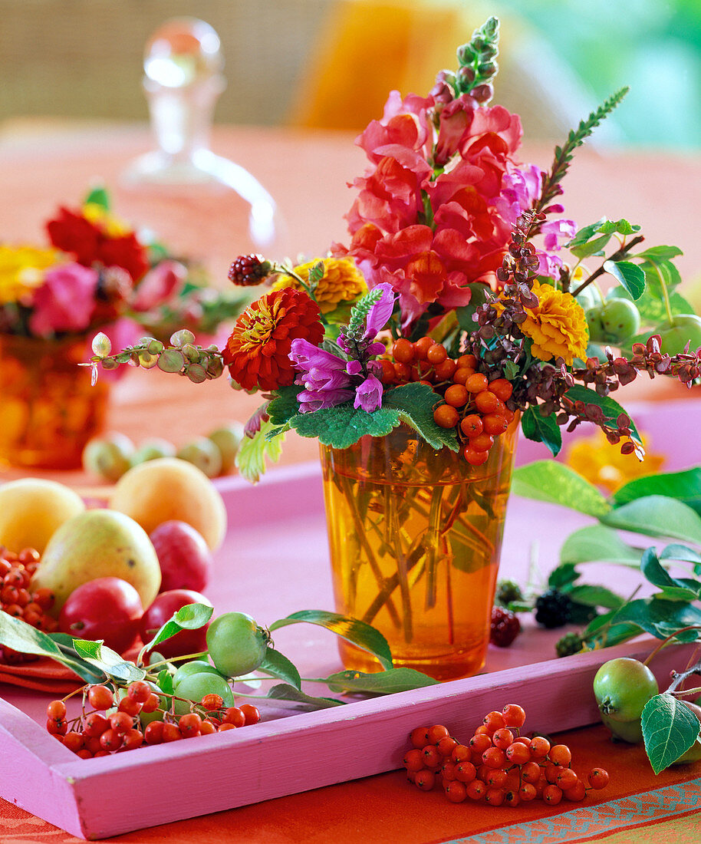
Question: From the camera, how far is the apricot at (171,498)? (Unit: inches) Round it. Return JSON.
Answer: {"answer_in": 34}

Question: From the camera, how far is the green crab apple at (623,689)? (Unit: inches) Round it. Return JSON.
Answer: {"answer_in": 27}

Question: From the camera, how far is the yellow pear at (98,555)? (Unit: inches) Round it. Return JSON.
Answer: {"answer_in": 30}

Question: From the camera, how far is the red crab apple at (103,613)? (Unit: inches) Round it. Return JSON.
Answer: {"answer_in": 29}

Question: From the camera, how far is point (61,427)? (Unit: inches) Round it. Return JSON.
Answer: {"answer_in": 45}

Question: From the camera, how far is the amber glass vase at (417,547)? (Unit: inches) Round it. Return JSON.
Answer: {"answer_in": 28}

